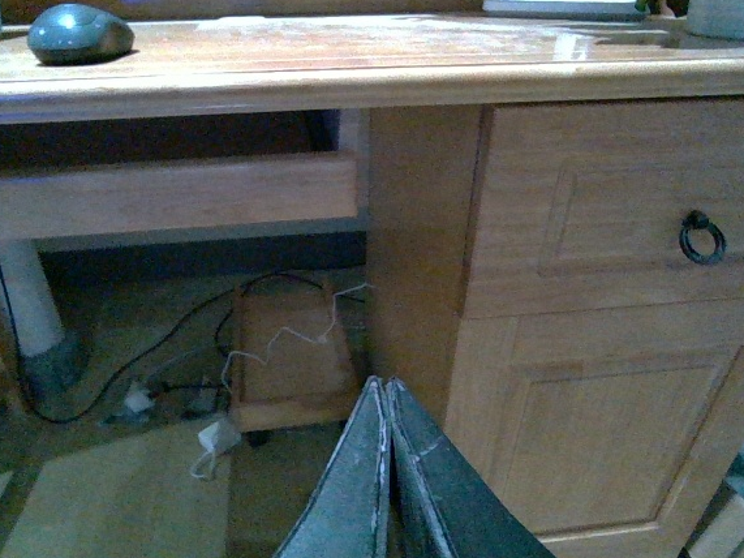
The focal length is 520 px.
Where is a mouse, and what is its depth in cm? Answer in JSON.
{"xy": [80, 31], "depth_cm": 37.7}
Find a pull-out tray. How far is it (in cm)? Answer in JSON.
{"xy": [141, 193], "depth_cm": 34.9}
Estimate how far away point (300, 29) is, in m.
0.61
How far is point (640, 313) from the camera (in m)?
0.51
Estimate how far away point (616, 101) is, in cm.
39.3
